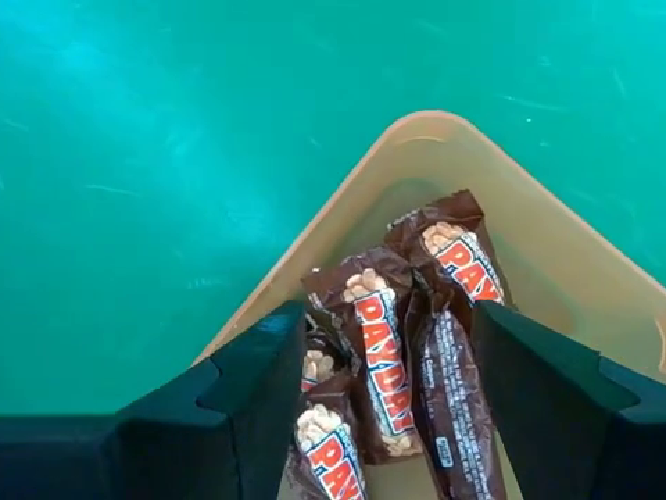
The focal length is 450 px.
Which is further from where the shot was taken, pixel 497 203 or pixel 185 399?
pixel 497 203

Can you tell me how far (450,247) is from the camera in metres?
0.158

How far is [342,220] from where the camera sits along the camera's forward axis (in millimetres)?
203

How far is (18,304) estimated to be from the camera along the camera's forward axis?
0.214m

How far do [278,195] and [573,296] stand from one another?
139mm

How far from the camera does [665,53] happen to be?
0.192 meters

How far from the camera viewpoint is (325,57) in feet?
0.670

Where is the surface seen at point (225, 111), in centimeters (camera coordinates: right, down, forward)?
(-4.8, -6.3, 20.7)

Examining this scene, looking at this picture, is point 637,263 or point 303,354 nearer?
point 303,354

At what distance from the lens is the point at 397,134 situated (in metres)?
0.199

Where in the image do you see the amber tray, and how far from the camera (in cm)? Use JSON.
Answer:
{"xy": [582, 278], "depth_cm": 19.3}

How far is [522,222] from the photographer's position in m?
0.196

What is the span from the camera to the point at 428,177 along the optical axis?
0.653 ft

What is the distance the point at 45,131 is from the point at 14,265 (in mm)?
63

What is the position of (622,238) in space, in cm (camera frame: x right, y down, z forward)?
(12.9, -0.5, 19.4)

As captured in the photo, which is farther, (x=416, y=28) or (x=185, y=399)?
(x=416, y=28)

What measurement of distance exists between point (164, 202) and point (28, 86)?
0.273 ft

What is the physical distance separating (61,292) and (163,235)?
54 mm
